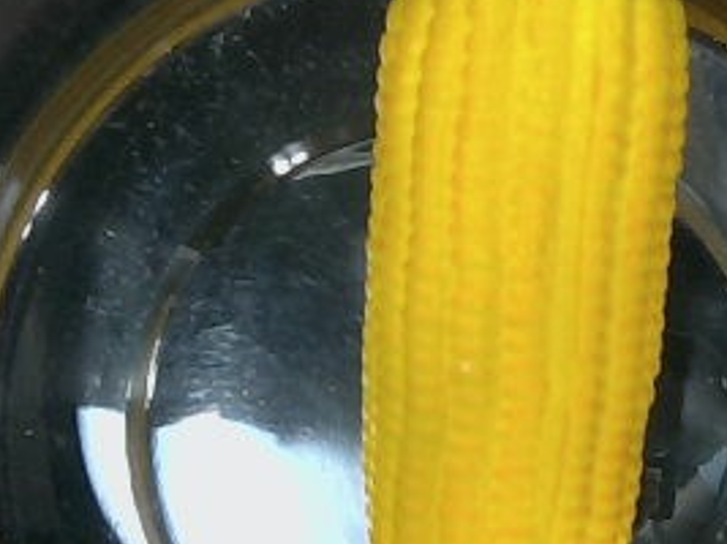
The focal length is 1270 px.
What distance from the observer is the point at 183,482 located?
0.270 metres

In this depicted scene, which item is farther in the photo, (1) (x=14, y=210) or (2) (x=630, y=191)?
(1) (x=14, y=210)

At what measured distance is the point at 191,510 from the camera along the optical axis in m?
0.270

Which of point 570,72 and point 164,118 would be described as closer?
point 570,72

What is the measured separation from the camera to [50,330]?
254 mm

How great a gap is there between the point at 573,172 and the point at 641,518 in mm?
96

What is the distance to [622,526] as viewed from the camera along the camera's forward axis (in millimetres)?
212

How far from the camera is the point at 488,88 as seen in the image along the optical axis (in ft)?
0.639

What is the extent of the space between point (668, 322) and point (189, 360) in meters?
0.102

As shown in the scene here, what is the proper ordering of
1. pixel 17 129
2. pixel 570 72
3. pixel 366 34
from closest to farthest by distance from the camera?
pixel 570 72 < pixel 17 129 < pixel 366 34

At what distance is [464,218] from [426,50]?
0.027 metres

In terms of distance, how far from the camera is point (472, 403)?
0.202 m

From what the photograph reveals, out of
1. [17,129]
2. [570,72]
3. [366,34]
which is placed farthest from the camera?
[366,34]

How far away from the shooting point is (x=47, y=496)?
0.255 metres

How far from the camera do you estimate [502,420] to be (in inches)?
7.92

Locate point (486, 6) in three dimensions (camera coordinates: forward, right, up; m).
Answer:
(0.195, 0.019, 0.041)

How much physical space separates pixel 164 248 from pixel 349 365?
4.6cm

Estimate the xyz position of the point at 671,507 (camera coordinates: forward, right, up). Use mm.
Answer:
(260, 64, -49)

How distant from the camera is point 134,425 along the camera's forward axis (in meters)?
0.267

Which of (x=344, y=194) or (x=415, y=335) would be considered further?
(x=344, y=194)

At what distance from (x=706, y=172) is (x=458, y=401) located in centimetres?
8.9

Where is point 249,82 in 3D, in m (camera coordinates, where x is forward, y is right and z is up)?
(0.258, -0.023, 0.038)
